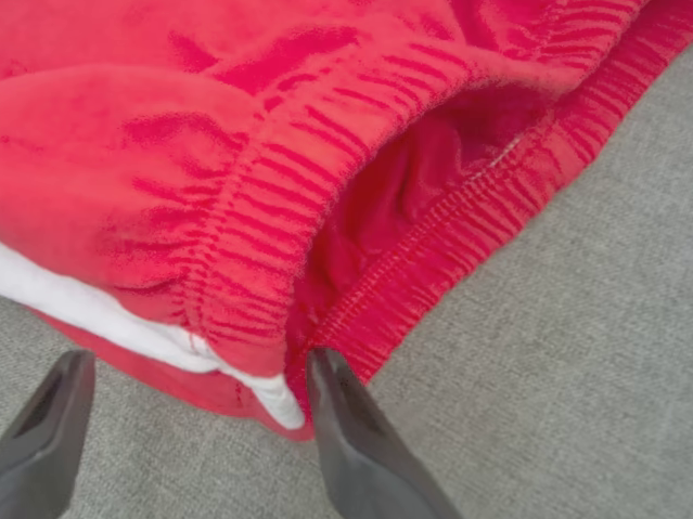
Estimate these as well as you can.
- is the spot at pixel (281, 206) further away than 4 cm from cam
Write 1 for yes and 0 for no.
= 1
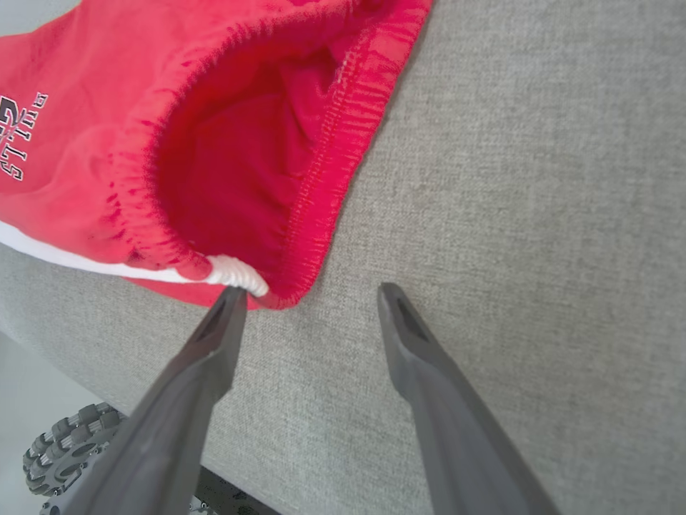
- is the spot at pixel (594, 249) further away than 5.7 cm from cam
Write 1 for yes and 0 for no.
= 1
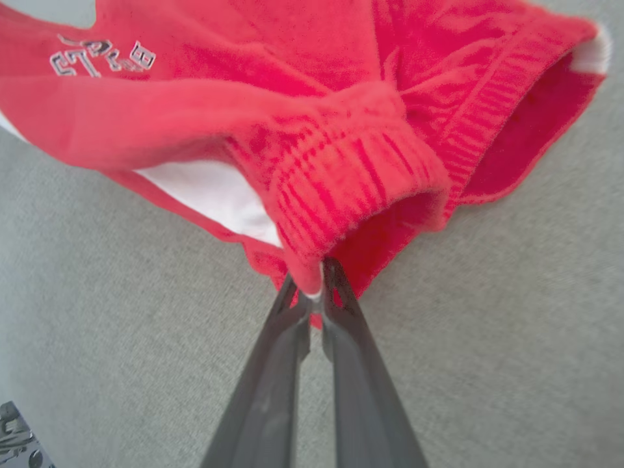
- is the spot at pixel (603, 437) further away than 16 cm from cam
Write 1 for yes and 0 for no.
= 0
